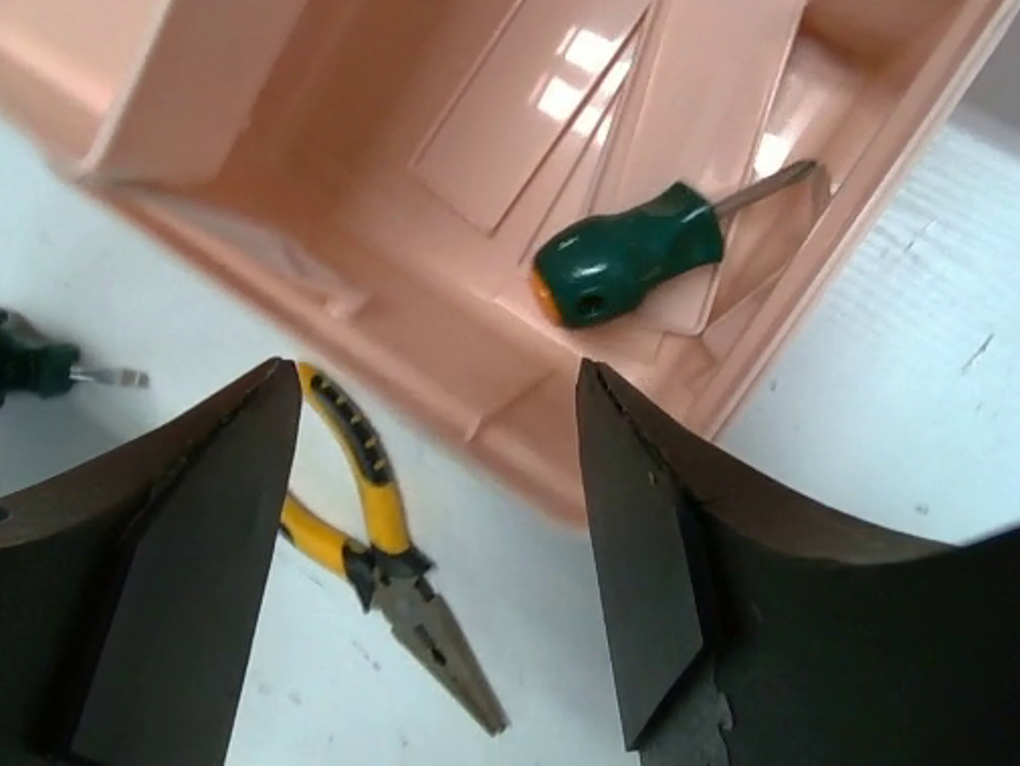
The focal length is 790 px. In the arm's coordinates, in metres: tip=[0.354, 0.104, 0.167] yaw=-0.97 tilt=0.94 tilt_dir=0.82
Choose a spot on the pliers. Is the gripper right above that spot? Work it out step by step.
Pliers: pixel (388, 581)
Spot straight below the gripper: (567, 345)
Error right in the picture ≈ -0.071 m
Error up in the picture ≈ -0.095 m
Picture right, in the arm's axes = (cos(yaw), sin(yaw)) = (cos(-0.97), sin(-0.97)) = (0.565, -0.825)
Picture up, in the arm's axes = (-sin(yaw), cos(yaw)) = (0.825, 0.565)
Move = error right · picture right + error up · picture up = -0.071 · (0.565, -0.825) + (-0.095) · (0.825, 0.565) = (-0.118, 0.005) m
New position = tip + move = (0.354, 0.104) + (-0.118, 0.005) = (0.236, 0.109) m
Distance to move = √((-0.118)² + 0.005²) = 0.118 m
Lined up (within 0.02 m)? 0.118 ≥ 0.02, so no
